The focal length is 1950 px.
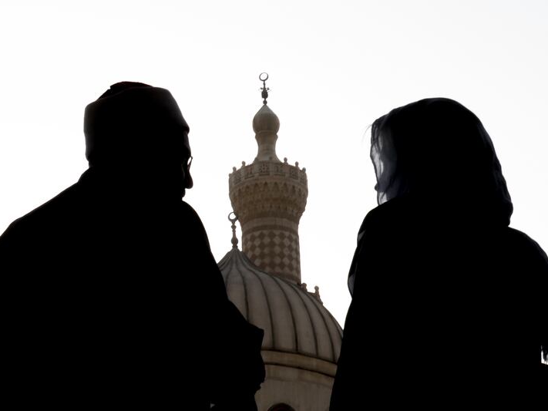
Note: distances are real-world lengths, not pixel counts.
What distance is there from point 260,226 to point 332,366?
891cm

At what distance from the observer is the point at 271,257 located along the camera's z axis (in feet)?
116

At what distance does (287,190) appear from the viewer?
119 ft

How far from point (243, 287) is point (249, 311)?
823 millimetres

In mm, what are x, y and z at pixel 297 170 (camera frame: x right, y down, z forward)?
(440, -674, 37031)

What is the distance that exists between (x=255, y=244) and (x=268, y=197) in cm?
102

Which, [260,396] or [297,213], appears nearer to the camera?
[260,396]

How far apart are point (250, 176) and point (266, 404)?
411 inches

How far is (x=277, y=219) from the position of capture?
35.9 m

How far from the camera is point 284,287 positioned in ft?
94.0

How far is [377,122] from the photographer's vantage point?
16.1 feet

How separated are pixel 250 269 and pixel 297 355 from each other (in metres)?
2.60

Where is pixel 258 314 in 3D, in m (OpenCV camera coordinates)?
(-0.21, 1.51, 27.05)

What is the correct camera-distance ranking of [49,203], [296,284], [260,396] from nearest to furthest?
[49,203] → [260,396] → [296,284]

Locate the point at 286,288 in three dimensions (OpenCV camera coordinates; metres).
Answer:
(0.18, 1.22, 28.75)

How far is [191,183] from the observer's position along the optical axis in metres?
4.53

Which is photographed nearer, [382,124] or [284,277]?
[382,124]

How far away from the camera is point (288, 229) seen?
35.9 m

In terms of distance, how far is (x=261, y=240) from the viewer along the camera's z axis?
1403 inches

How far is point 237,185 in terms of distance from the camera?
120ft

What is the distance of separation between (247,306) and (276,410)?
1.61 m

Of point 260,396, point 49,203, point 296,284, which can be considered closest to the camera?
point 49,203

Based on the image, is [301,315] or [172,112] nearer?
[172,112]
